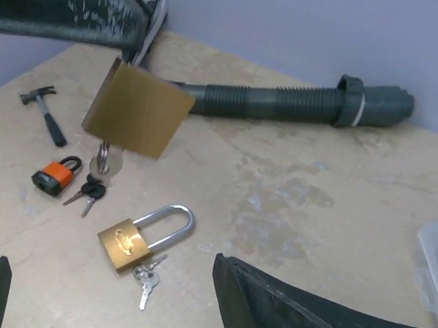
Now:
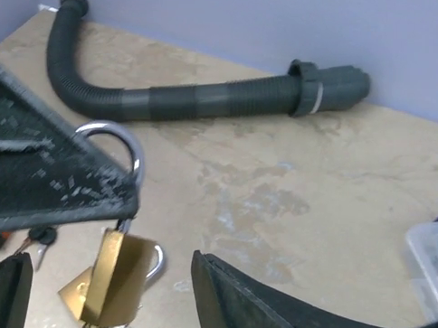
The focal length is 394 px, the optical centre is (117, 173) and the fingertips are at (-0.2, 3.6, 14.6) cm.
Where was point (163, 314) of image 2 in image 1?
[183, 267]
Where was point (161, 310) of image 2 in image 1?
[182, 263]
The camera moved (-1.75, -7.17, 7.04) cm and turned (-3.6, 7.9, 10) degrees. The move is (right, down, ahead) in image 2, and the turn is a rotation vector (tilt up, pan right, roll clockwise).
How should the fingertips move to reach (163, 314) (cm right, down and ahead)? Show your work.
In image 1: (183, 267)
Lens distortion: small
With the camera's turn undone = (183, 267) rotated by (3.6, -7.9, -10) degrees = (141, 232)
Disparity in y = 232 − 314 = -82 px
Pixels from centre = 232 − 173 = 59 px
Depth = (focal length × move down − pixels from centre × move ahead) ÷ disparity = (394 × (-7.17) − 59 × 7.04) ÷ (-82) = (-2824.98 − 415.36) ÷ (-82) = -3240.34 ÷ (-82) = 39.5 cm
Right of the camera = (x − centre x) × depth ÷ focal length = (163 − 117) × 39.5 ÷ 394 = 4.6 cm
Down from the camera = (y − centre y) × depth ÷ focal length = (314 − 173) × 39.5 ÷ 394 = 14.1 cm
Offset = (right, down, depth) − fingertips = (4.6, 14.1, 39.5) − (-0.2, 3.6, 14.6) = (4.8, 10.5, 24.9) cm
Between the fingers? no
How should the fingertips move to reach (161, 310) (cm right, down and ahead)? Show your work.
In image 1: (182, 263)
Lens distortion: small
With the camera's turn undone = (182, 263) rotated by (3.6, -7.9, -10) degrees = (139, 229)
Disparity in y = 229 − 310 = -81 px
Pixels from centre = 229 − 173 = 56 px
Depth = (focal length × move down − pixels from centre × move ahead) ÷ disparity = (394 × (-7.17) − 56 × 7.04) ÷ (-81) = (-2824.98 − 394.24) ÷ (-81) = -3219.22 ÷ (-81) = 39.7 cm
Right of the camera = (x − centre x) × depth ÷ focal length = (161 − 117) × 39.7 ÷ 394 = 4.4 cm
Down from the camera = (y − centre y) × depth ÷ focal length = (310 − 173) × 39.7 ÷ 394 = 13.8 cm
Offset = (right, down, depth) − fingertips = (4.4, 13.8, 39.7) − (-0.2, 3.6, 14.6) = (4.6, 10.2, 25.1) cm
Between the fingers? no
